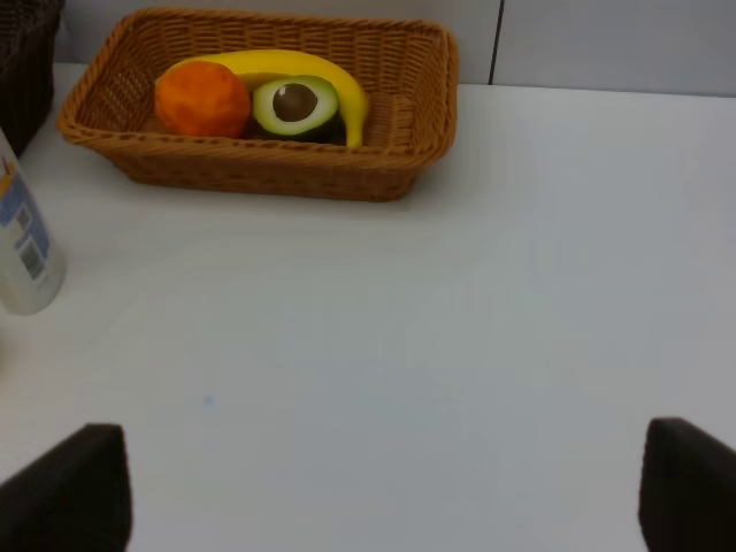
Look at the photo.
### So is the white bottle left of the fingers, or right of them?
Going by the photo, left.

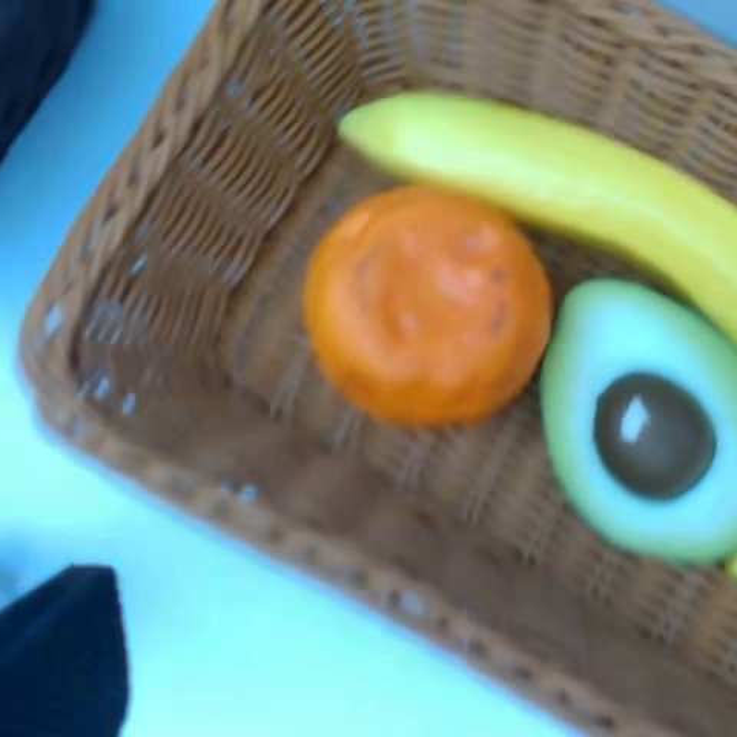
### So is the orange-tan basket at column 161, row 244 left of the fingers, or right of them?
Going by the photo, left.

